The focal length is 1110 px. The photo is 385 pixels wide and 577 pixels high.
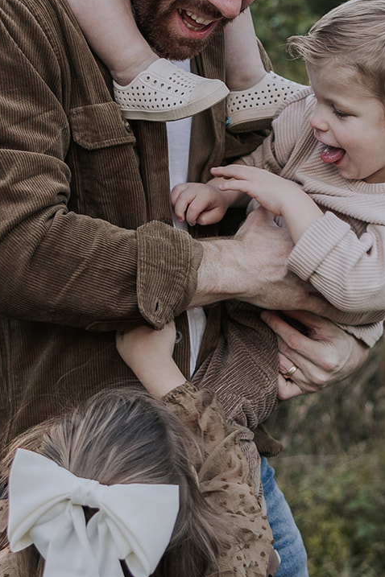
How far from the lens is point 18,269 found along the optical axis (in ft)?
5.16

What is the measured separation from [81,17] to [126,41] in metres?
0.08

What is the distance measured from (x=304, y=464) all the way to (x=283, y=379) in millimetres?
2065

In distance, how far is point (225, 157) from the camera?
6.90 feet

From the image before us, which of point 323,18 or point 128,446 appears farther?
point 323,18

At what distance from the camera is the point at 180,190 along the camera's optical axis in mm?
1888

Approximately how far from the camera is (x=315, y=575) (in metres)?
3.64

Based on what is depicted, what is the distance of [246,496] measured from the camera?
1.66 m

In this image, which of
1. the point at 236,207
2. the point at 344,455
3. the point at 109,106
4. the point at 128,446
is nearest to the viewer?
the point at 128,446

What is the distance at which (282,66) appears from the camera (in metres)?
4.02

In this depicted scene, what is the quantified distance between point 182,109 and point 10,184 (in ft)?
1.07

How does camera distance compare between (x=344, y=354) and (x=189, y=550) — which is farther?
(x=344, y=354)

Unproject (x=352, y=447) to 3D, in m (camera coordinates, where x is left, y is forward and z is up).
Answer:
(-0.55, 3.90, -0.55)

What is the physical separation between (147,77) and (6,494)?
69cm

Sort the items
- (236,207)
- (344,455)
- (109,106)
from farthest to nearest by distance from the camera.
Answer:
(344,455)
(236,207)
(109,106)

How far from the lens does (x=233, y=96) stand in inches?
81.7

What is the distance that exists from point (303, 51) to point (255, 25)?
2.06 meters

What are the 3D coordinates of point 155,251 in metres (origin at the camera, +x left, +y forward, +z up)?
(0.06, 1.66, 0.06)

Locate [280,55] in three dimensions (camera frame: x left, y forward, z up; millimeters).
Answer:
(-331, 4077, 873)

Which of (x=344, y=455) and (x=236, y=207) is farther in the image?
(x=344, y=455)

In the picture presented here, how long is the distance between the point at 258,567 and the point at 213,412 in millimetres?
245

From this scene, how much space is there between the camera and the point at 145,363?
5.77ft

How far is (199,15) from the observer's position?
1.77 m
